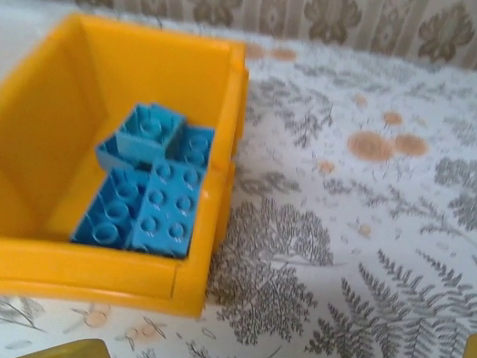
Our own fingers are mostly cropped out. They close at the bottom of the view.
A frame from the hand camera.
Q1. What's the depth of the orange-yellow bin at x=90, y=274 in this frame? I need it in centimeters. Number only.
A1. 17.1

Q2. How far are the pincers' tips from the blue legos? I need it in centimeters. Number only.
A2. 14.3

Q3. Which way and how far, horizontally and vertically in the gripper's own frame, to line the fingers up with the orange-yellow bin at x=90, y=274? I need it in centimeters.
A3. left by 9.4, down by 2.5

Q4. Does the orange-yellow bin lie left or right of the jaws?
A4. left

